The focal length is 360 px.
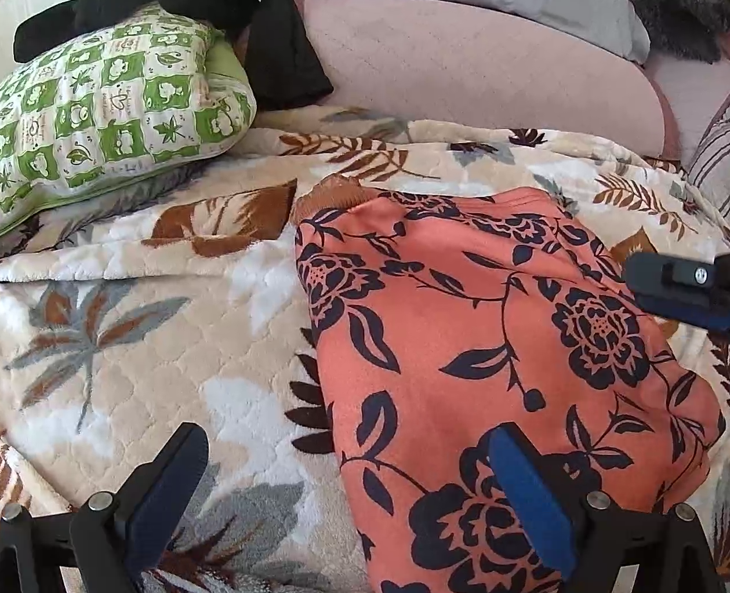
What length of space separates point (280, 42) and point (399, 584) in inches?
19.52

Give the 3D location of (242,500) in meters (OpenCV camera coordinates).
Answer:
(-0.061, 0.102, 0.151)

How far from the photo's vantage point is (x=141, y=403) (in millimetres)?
178

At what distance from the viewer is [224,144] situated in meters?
0.30

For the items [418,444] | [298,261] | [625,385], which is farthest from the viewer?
[298,261]

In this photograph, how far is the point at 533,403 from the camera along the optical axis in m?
0.14

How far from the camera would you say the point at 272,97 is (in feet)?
1.19

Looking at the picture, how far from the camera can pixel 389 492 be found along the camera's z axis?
0.12 metres

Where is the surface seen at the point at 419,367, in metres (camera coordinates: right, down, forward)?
(0.023, 0.030, 0.148)

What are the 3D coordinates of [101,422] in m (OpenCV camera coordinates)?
(-0.161, 0.074, 0.164)

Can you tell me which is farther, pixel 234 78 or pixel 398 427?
pixel 234 78

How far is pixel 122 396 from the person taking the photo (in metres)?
0.18

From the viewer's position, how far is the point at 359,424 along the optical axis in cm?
13.6

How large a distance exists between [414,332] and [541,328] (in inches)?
2.72

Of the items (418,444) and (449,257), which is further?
(449,257)

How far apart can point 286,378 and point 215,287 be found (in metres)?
0.09

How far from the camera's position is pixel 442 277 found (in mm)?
194

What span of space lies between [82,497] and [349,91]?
469 mm

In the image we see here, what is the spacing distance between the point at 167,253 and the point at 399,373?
0.20 metres

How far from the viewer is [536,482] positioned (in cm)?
7.6

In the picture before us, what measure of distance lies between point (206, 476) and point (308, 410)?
0.226 ft

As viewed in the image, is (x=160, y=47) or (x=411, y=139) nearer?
(x=160, y=47)

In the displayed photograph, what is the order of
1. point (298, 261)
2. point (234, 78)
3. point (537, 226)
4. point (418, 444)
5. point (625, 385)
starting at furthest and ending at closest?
1. point (234, 78)
2. point (537, 226)
3. point (298, 261)
4. point (625, 385)
5. point (418, 444)
